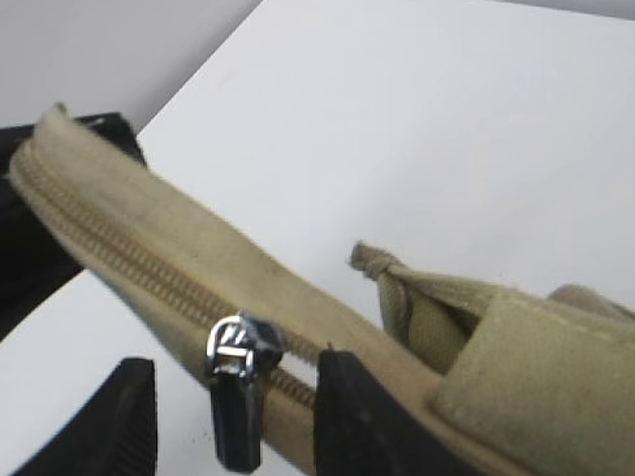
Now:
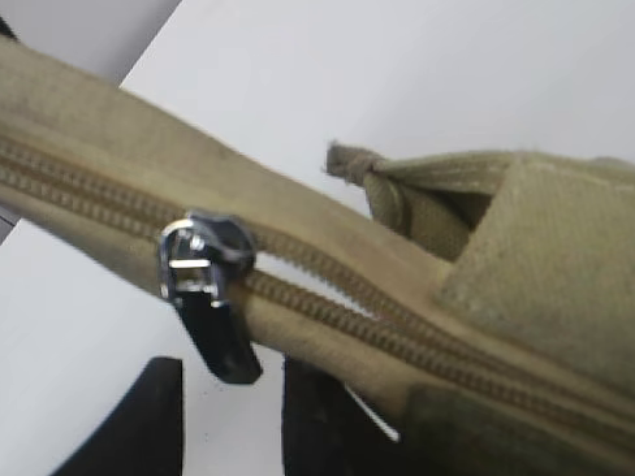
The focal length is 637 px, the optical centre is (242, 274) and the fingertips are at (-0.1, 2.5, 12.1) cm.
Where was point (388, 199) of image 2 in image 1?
[395, 297]
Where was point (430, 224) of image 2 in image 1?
[427, 321]
